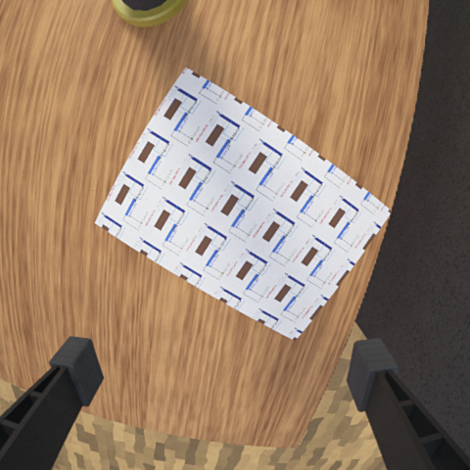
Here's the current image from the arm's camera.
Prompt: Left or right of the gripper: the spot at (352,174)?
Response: right

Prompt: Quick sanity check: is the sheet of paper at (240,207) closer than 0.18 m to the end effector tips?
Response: no

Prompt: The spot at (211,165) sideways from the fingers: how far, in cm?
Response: left: 3.0 cm

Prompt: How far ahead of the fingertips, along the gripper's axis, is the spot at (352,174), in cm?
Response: 27.1 cm

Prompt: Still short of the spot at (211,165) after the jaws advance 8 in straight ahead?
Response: yes

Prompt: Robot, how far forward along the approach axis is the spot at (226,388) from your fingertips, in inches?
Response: 10.1 in

